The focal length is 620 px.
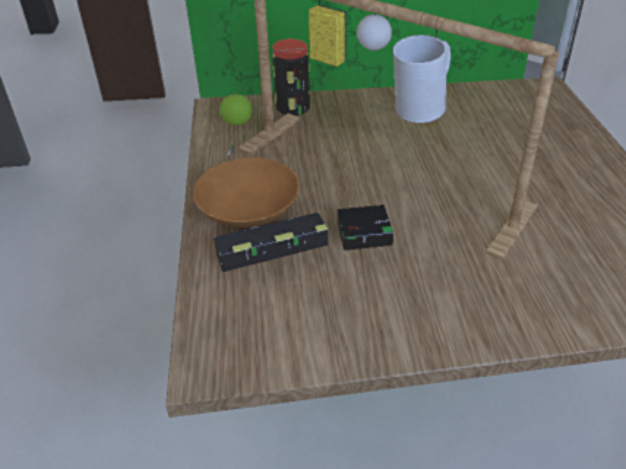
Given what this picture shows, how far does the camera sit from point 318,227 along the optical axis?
3.354 feet

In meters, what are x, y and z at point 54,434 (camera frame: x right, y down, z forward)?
(-0.657, 0.506, 1.698)

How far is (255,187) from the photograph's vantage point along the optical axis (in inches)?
45.42

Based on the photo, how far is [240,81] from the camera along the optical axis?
163.7cm

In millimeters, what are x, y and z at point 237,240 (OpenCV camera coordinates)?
(-119, 7, 1004)

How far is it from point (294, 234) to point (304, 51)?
458 mm

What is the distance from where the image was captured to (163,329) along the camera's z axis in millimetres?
1942

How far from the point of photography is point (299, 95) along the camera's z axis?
1.32m

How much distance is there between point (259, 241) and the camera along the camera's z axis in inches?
39.37

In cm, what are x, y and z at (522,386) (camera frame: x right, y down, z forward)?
(58.5, 42.2, 174.2)

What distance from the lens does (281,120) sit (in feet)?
4.33

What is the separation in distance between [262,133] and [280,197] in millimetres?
217

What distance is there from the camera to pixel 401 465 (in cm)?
159.0

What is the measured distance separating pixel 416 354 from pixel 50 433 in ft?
3.96

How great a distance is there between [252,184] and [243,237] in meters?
0.17

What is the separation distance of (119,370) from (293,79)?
102.1 centimetres

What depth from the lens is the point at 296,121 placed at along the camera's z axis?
1.33m
